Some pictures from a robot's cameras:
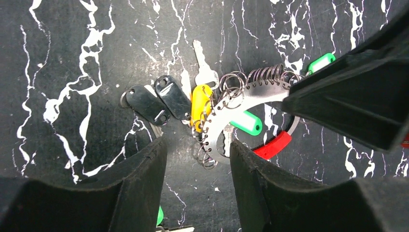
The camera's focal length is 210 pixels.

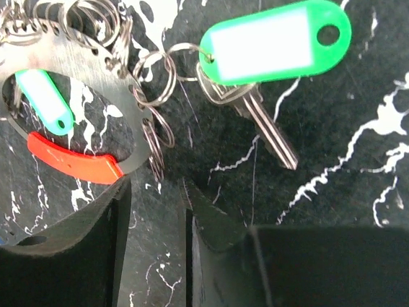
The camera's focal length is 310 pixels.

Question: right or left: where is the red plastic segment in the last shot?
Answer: left

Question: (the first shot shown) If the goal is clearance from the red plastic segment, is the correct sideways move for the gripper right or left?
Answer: left

